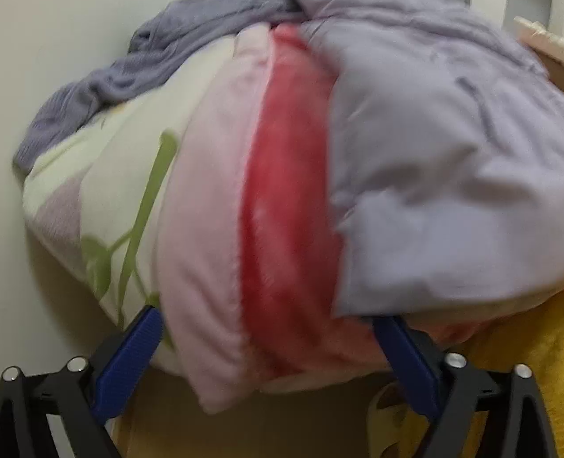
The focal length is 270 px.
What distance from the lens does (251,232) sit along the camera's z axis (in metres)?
0.136

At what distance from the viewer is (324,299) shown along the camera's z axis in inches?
5.37

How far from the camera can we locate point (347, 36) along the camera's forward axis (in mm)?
157

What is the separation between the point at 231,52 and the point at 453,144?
0.230m

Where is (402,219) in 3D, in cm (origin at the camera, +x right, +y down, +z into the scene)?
(4.9, -0.4, 10.3)

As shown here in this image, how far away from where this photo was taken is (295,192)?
0.141m

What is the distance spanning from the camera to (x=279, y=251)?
135mm

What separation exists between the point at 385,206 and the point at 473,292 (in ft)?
0.167

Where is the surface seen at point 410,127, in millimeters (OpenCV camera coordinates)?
(57, -45, 106)

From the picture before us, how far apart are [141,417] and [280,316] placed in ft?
1.714

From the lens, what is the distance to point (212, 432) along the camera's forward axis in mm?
404

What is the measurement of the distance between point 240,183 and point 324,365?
124 millimetres

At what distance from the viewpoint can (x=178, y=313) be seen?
0.134m

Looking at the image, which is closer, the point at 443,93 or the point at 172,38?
the point at 443,93

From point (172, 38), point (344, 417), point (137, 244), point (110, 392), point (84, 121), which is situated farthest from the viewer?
point (344, 417)

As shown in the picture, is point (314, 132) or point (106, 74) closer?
point (314, 132)

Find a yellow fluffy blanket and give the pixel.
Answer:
[538, 379]

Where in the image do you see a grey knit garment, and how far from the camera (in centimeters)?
(167,52), 30.0 centimeters

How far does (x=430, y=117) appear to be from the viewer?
10.2cm
